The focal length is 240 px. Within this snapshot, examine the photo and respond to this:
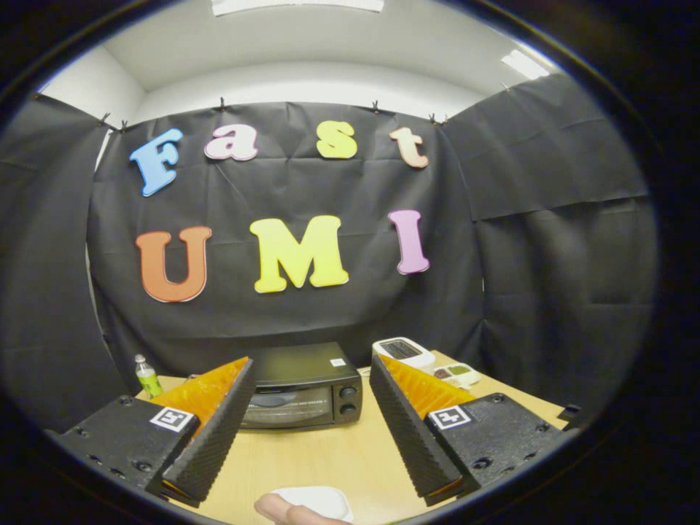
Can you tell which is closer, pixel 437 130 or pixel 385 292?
pixel 385 292

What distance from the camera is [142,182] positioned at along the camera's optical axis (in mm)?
677

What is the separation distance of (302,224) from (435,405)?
876 millimetres

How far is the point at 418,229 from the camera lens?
1.014 meters

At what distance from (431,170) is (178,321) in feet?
4.507

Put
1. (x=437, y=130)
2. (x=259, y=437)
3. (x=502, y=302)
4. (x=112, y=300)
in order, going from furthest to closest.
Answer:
(x=437, y=130), (x=502, y=302), (x=112, y=300), (x=259, y=437)

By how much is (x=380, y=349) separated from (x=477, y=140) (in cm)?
127.3

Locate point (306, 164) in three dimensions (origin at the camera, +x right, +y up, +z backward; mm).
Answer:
(-173, 493, -949)

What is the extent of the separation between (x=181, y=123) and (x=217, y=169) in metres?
0.441

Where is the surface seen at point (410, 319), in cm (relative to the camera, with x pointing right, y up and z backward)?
(26.1, -27.2, -96.6)

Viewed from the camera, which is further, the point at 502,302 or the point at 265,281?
the point at 502,302

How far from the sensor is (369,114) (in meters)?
1.118

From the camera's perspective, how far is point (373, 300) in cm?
89.5

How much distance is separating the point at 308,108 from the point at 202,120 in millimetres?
556

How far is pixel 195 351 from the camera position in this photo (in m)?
0.669

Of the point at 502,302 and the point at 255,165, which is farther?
the point at 502,302

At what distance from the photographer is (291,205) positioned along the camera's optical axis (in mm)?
900

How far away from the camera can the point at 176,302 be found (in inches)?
26.76

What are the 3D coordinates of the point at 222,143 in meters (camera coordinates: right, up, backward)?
(-0.539, 0.629, -0.831)

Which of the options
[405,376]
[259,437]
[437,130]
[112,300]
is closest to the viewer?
[405,376]

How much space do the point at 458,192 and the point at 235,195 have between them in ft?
3.522

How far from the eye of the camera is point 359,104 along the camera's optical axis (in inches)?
43.53

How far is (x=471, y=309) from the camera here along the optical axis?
3.477ft
